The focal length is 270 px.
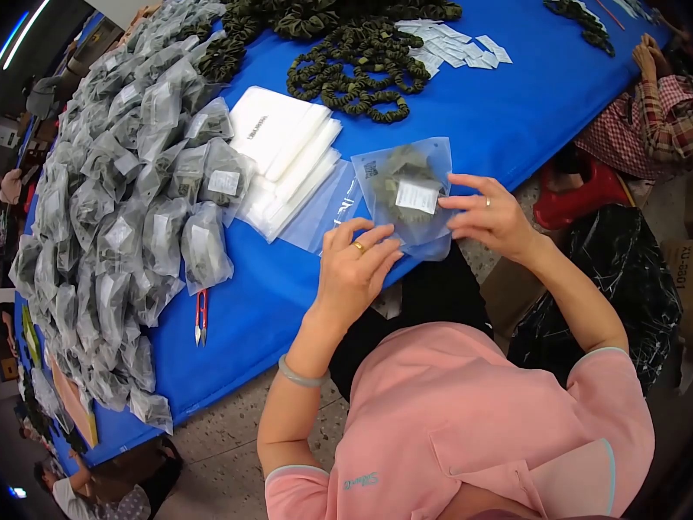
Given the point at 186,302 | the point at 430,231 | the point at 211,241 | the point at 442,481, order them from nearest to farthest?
1. the point at 442,481
2. the point at 430,231
3. the point at 211,241
4. the point at 186,302

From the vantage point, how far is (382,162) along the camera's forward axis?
316 mm

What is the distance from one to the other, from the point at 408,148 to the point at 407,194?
6.2 cm

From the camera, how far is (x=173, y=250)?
34.4 centimetres

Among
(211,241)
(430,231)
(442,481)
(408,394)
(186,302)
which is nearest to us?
(442,481)

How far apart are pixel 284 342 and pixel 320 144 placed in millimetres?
291

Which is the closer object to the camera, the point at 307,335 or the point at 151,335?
the point at 307,335

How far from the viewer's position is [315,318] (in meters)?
0.318

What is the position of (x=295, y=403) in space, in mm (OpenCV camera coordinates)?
(-65, 180, 296)

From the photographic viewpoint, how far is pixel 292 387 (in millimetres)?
301

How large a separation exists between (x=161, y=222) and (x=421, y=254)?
0.380 meters

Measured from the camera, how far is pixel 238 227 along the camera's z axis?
14.92 inches

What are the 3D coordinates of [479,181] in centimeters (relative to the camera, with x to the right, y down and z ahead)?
(15.5, -9.3, 27.5)

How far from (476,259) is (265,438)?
103.0 centimetres

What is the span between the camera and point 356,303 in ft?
0.970

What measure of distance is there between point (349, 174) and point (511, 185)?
24.1 cm

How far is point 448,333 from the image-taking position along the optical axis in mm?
377

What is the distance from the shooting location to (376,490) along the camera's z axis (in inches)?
6.36

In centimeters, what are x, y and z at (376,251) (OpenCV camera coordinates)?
(3.3, -0.9, 29.2)

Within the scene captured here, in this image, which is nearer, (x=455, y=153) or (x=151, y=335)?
(x=455, y=153)

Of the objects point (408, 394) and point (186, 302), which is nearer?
point (408, 394)

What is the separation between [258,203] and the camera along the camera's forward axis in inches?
14.70

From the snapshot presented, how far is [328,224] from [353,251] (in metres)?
0.087
